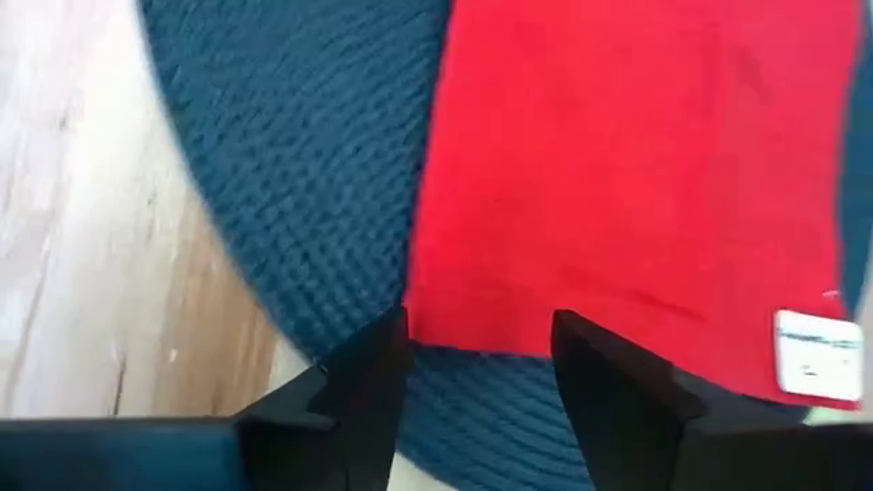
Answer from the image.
Prompt: Where should a robot be, right or left of the red cloth at (629, 191), to pull it away from the side edge of the picture it's nearest?
Response: left

Prompt: Is the red cloth at (629, 191) farther from the right or left edge of the photo?
Response: left

